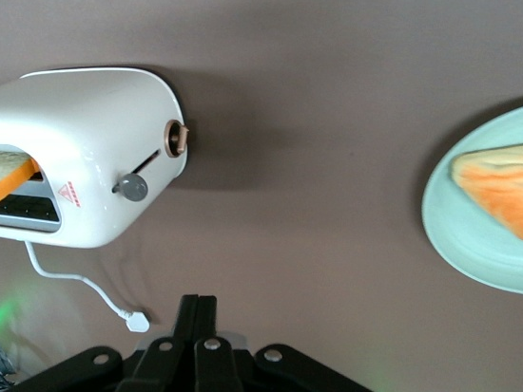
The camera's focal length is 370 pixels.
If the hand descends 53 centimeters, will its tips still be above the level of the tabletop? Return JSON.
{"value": false}

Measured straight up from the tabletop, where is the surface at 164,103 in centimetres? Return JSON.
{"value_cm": 3.6}

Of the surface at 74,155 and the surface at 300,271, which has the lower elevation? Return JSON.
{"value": "surface at 300,271"}

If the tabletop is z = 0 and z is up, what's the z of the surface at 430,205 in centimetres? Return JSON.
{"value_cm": 1.5}

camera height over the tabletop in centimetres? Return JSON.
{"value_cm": 35.5}

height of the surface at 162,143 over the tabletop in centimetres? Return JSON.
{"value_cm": 6.4}

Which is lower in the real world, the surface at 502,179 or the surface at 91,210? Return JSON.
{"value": "surface at 502,179"}

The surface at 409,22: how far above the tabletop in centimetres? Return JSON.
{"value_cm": 0.0}

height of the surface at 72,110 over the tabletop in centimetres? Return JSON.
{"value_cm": 13.0}

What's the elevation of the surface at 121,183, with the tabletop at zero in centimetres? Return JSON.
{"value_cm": 14.4}

